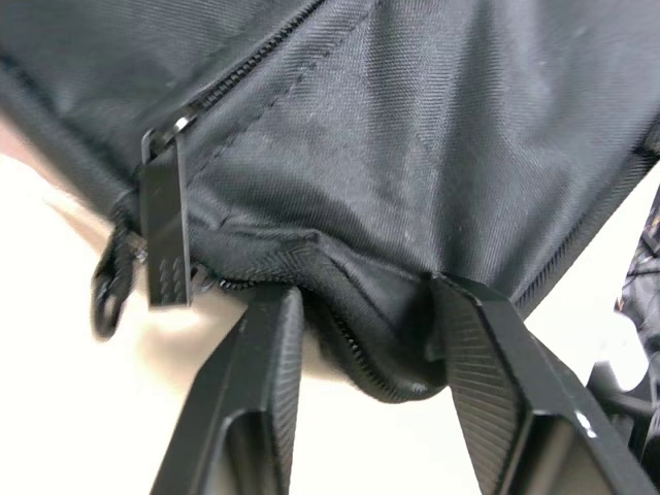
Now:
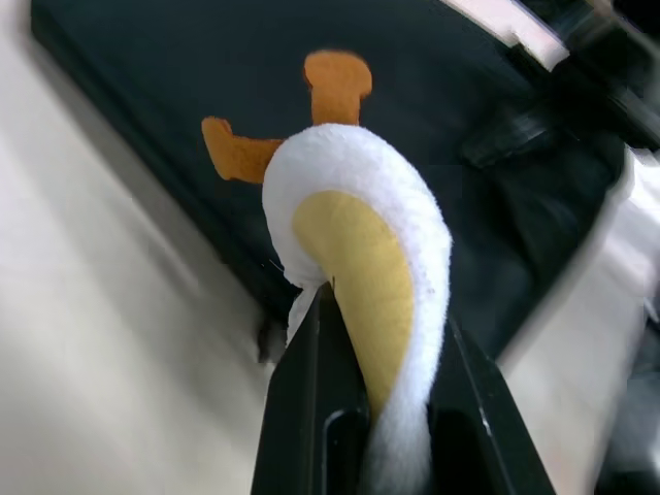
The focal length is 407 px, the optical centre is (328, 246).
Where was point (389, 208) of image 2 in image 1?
moved
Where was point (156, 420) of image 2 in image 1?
out of view
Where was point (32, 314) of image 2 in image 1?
out of view
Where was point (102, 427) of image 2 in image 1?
out of view
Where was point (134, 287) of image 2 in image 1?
out of view
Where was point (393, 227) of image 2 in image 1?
moved
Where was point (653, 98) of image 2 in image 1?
out of view
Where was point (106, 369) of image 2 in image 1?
out of view
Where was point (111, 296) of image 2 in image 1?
out of view
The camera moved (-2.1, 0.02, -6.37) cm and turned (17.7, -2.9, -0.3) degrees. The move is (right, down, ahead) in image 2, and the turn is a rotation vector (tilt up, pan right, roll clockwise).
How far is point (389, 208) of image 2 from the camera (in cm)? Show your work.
In image 1: it moved, so can't triangulate
Depth by eye ~ 6.2 cm
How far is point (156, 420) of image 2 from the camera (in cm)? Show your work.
In image 1: out of view, so can't triangulate
Depth by eye ~ 13.1 cm
